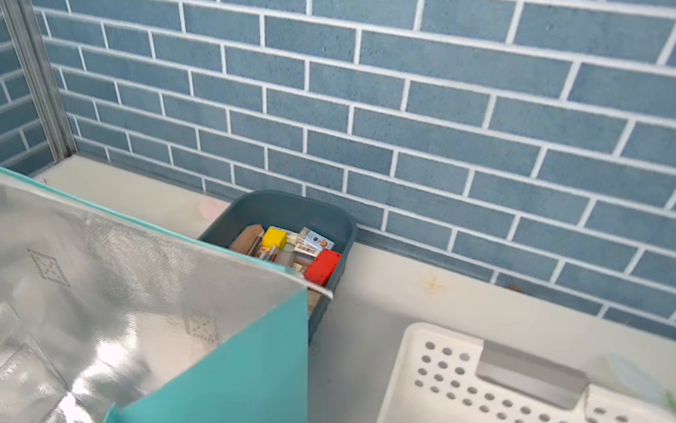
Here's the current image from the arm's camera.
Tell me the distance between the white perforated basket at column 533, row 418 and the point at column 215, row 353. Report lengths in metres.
0.347 metres
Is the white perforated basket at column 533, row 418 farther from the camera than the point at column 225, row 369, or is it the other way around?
the white perforated basket at column 533, row 418
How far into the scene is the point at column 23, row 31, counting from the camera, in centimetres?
66.4 centimetres
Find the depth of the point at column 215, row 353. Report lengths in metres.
0.150 metres
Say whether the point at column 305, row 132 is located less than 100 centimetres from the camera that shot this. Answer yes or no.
yes
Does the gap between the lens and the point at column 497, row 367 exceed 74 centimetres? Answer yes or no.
no
